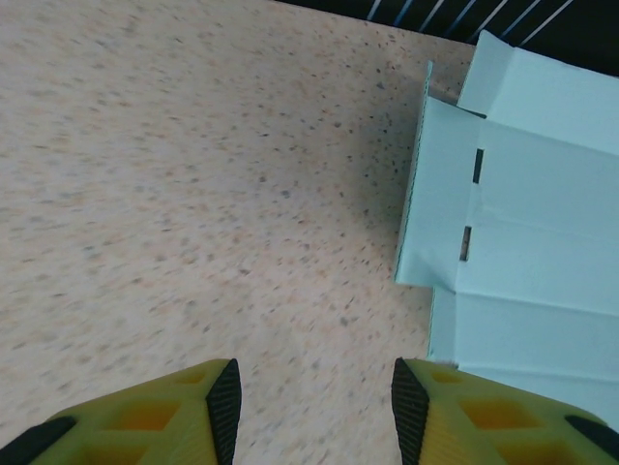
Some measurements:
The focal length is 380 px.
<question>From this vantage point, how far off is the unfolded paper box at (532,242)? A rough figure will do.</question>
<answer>Close to 22 cm.</answer>
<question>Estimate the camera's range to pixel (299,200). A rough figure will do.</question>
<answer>About 20 cm.</answer>
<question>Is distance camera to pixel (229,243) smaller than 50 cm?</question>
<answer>Yes</answer>
